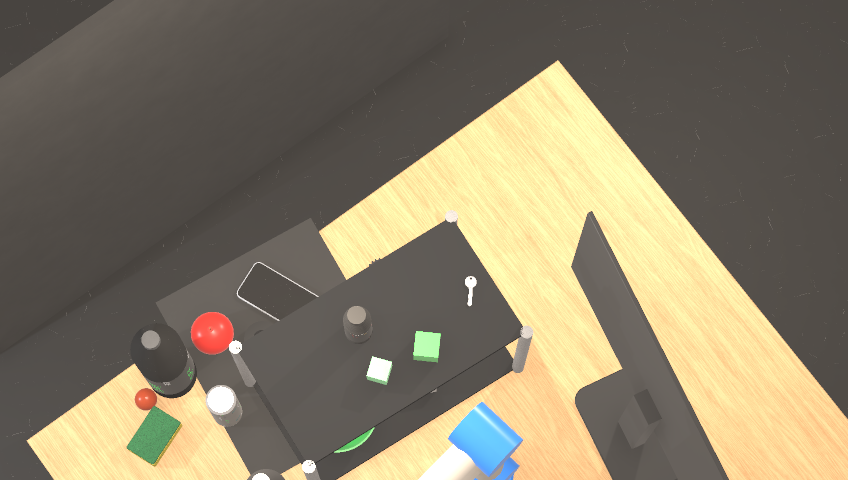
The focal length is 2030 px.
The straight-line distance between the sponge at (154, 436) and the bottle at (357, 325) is 1.8ft.
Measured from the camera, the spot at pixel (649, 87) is 14.6ft away.
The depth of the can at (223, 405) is 11.5ft.
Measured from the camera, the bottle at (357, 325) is 10.6ft away.
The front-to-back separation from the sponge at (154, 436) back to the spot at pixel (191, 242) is 2.6ft.
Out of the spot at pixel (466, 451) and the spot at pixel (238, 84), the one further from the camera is the spot at pixel (238, 84).
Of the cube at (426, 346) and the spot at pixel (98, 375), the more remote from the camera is the spot at pixel (98, 375).
